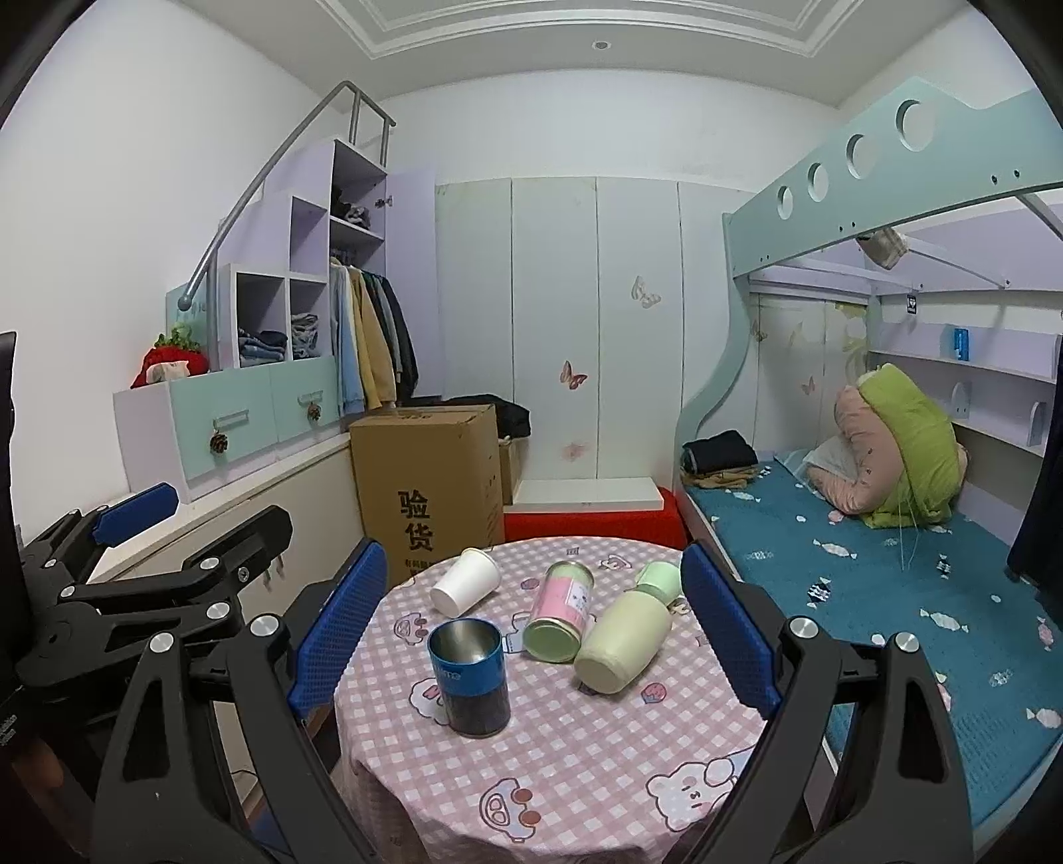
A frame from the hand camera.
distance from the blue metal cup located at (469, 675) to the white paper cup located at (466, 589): 22.2 cm
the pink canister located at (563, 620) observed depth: 41.2 cm
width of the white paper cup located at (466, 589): 6.5 cm
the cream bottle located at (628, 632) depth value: 37.4 cm
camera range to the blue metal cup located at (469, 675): 29.2 cm
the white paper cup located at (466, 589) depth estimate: 51.2 cm
